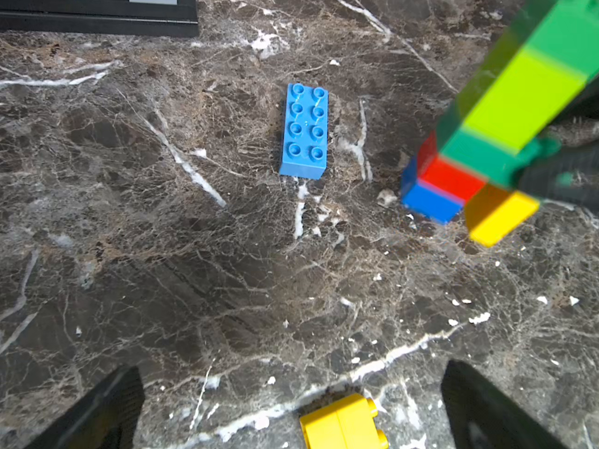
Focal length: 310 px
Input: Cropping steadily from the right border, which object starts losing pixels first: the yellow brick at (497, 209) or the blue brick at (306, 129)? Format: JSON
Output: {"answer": "the yellow brick"}
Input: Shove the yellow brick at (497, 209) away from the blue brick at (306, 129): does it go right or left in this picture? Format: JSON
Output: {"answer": "right"}
